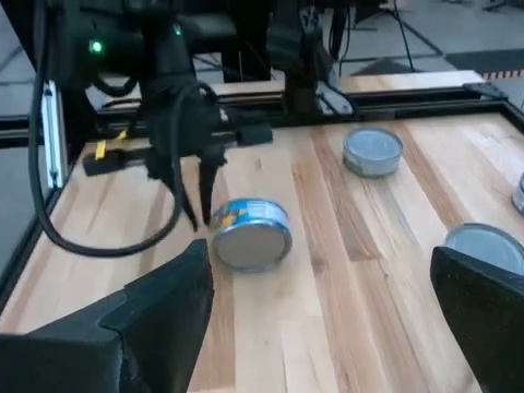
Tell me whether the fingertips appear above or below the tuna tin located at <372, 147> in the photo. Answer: below
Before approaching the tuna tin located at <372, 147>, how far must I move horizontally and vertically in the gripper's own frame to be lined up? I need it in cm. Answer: 10.2 to the right / 5.6 down
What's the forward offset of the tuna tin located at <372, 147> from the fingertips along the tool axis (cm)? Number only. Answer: 41.2
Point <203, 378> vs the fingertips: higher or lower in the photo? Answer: lower
